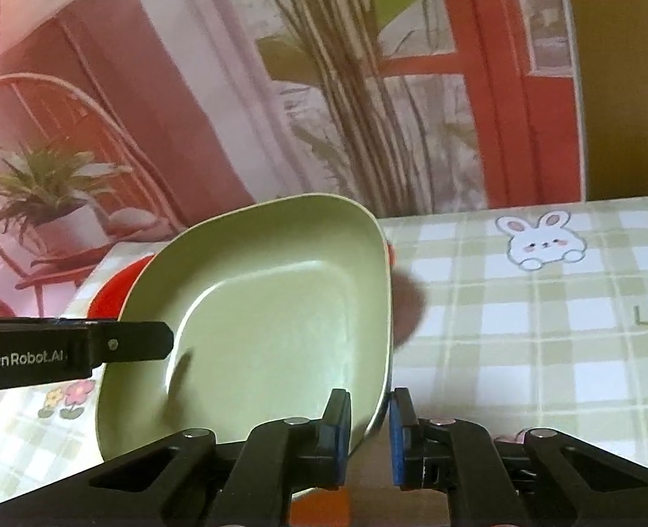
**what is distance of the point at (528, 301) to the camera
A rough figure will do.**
The depth is 34cm.

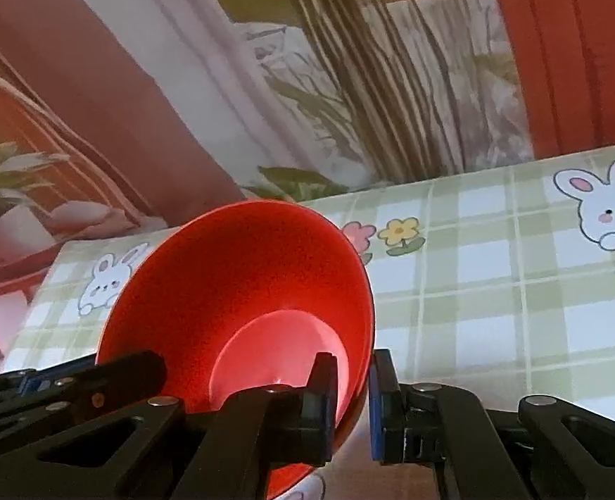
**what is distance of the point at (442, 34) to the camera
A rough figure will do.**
The depth is 36cm.

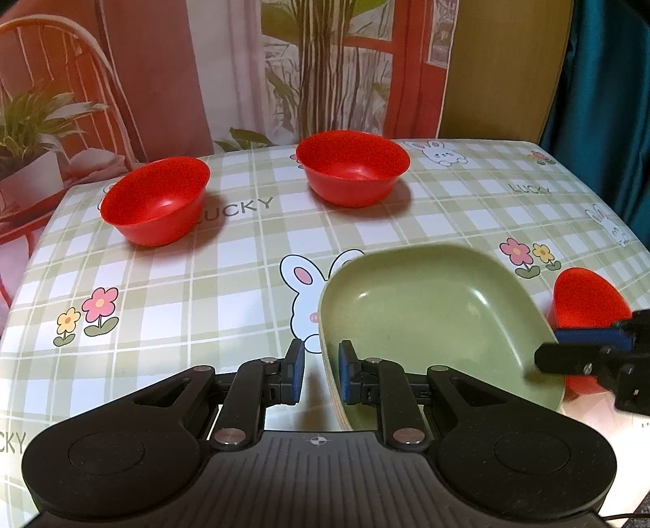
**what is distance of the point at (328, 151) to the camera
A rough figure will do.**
The depth is 34cm.

